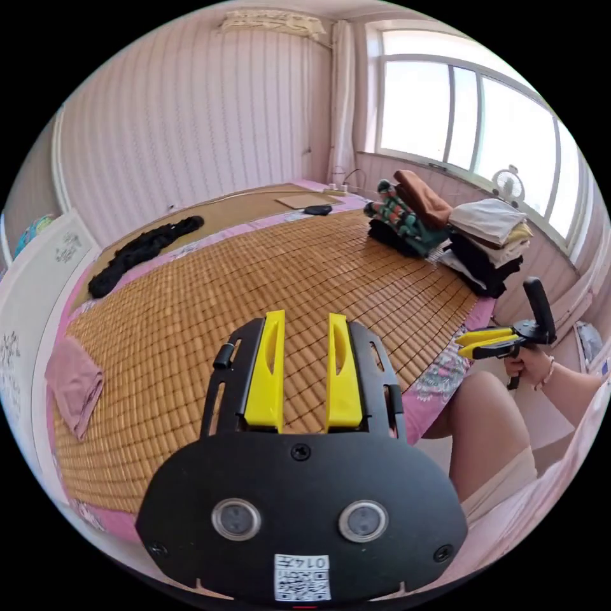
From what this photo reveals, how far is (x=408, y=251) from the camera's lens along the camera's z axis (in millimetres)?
709

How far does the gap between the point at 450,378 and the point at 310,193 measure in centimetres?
166.5

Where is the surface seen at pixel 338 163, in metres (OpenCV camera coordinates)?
(0.386, -1.805, 1.730)

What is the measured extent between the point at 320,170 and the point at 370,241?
1.930 meters

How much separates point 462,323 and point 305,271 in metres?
0.591

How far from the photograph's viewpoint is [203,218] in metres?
1.102

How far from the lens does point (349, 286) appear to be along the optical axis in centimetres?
58.0

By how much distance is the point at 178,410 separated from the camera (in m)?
0.304

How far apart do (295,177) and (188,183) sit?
1277 millimetres

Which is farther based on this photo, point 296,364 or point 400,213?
point 400,213

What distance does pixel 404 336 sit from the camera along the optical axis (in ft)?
1.458

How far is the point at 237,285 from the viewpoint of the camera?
58.7cm

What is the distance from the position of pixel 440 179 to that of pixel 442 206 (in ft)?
3.518

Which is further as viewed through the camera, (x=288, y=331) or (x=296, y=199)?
(x=296, y=199)

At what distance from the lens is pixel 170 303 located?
52.5cm

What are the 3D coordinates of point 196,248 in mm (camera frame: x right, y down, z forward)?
(-566, -321, 785)

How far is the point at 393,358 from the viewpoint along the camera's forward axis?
40.1 cm

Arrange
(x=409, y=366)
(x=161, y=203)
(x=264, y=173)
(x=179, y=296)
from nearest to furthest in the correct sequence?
(x=409, y=366)
(x=179, y=296)
(x=161, y=203)
(x=264, y=173)

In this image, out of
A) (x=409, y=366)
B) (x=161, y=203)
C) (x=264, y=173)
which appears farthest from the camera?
(x=264, y=173)

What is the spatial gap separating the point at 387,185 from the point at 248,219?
0.824 meters

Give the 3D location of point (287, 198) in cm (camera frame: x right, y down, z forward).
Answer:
(-16.3, -91.6, 129.3)

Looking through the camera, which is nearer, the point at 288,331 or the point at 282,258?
the point at 288,331

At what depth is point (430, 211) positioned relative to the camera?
592 millimetres
